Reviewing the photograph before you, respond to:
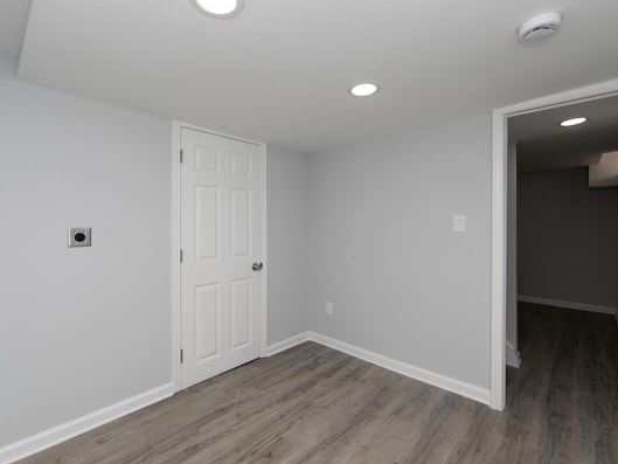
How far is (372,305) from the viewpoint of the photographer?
10.2 feet

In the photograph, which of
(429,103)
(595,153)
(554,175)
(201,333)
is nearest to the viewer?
(429,103)

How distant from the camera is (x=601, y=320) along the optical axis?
449 cm

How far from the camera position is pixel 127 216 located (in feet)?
6.90

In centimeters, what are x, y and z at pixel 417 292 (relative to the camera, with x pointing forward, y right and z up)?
(279, 95, -54)

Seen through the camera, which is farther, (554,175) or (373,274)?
(554,175)

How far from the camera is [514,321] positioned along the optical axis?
310 cm

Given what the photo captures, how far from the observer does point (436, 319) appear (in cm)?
269

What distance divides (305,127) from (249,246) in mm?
1240

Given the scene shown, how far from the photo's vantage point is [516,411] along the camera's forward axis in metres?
2.30

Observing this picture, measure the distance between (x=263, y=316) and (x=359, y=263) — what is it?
3.70 feet

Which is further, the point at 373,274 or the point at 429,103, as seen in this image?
the point at 373,274

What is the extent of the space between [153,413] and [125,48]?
7.63 feet

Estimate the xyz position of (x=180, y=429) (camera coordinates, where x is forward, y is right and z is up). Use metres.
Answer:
(1.99, -0.86, -1.31)

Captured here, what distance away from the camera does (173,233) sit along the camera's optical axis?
7.74ft

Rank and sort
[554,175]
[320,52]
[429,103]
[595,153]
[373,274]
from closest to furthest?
[320,52], [429,103], [373,274], [595,153], [554,175]

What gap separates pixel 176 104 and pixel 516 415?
323 cm

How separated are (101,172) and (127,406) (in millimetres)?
1661

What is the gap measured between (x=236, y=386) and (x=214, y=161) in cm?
194

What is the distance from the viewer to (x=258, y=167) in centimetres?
302

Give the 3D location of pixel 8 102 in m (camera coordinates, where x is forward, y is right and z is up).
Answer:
(1.59, -1.71, 0.74)

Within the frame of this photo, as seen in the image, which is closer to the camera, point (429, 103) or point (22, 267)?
point (22, 267)

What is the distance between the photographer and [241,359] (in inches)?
115
